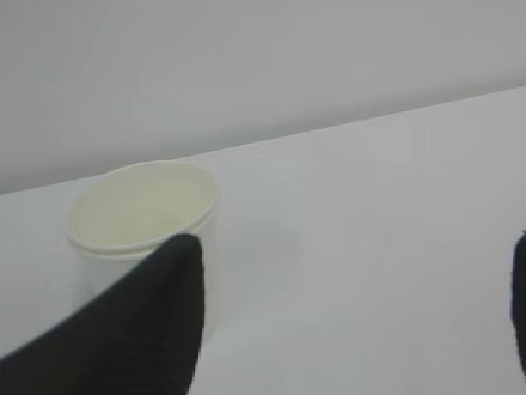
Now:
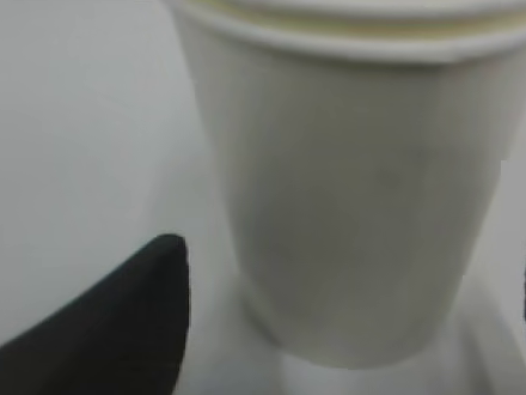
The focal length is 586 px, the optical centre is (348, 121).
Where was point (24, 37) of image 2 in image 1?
out of view
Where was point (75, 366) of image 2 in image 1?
on the gripper
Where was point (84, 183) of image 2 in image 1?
[38, 309]
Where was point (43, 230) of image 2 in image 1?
[24, 335]
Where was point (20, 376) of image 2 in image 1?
on the gripper
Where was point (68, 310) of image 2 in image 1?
on the gripper
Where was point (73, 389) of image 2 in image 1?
on the gripper
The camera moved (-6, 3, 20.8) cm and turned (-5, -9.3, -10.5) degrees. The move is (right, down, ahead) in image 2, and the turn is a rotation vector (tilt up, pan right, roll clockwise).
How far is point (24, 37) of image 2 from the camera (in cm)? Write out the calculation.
Match in image 1: out of view, so can't triangulate
Depth by eye ~ 23.9 cm
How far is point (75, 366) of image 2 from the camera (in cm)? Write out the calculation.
Match in image 1: it moves with the camera, so can't triangulate
Depth by eye ~ 7.6 cm
